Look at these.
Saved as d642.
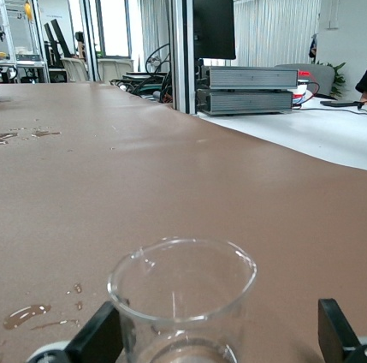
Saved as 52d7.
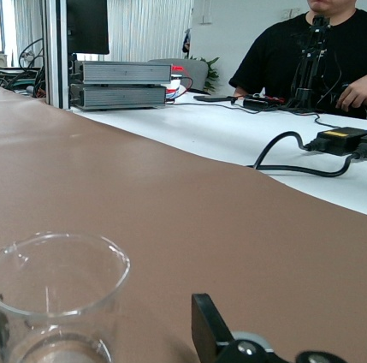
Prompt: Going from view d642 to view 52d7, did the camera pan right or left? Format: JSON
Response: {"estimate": "right"}

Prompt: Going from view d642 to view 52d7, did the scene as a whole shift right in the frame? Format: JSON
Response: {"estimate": "no"}

